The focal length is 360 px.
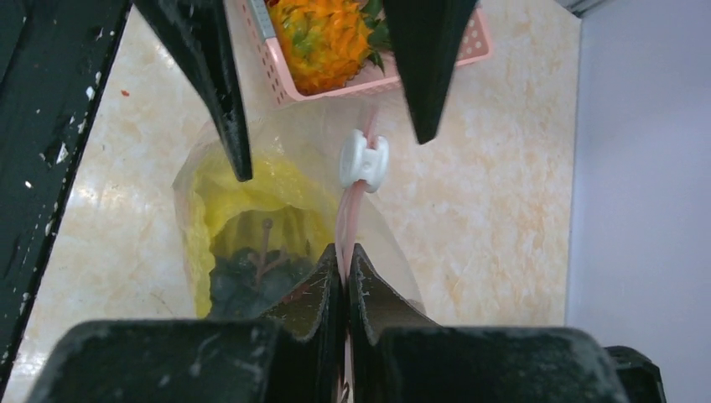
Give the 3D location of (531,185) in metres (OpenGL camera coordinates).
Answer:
(0.292, 0.030, -0.602)

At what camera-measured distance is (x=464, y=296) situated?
0.514m

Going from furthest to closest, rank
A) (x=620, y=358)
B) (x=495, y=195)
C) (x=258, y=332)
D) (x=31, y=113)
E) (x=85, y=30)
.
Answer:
1. (x=495, y=195)
2. (x=620, y=358)
3. (x=85, y=30)
4. (x=31, y=113)
5. (x=258, y=332)

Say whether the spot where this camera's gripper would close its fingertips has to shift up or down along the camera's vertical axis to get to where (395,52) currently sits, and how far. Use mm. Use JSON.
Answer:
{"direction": "up", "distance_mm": 80}

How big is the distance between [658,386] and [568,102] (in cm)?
48.4

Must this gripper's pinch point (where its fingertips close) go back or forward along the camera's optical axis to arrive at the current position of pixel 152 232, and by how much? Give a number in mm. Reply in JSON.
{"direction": "forward", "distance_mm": 197}

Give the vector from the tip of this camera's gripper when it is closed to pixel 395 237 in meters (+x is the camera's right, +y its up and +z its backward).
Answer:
(0.055, -0.022, -0.320)

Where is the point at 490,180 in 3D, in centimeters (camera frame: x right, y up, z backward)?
(20.7, 3.7, -55.8)

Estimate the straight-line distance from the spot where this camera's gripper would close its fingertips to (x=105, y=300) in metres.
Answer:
0.290

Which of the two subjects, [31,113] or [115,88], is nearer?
[31,113]

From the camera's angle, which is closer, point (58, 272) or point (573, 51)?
point (58, 272)

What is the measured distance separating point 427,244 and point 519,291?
0.194m

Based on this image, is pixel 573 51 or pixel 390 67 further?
pixel 573 51

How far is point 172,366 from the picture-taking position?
3.1 cm

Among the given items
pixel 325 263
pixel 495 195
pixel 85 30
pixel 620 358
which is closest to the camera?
pixel 325 263

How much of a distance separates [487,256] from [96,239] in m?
0.485

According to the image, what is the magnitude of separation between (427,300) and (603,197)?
15.58 inches

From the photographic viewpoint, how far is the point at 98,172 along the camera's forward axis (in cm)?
33.0

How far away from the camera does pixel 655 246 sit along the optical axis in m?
0.546

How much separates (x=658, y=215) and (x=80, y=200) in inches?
29.57

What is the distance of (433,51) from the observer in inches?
4.74

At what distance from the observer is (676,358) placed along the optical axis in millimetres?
495

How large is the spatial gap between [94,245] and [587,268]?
2.332 feet

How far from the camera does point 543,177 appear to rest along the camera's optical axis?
61.9 cm

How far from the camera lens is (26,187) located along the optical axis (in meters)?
0.304

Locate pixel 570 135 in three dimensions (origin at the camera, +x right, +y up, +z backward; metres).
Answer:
(0.398, 0.127, -0.666)

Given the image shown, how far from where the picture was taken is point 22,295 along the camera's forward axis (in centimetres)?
29.7
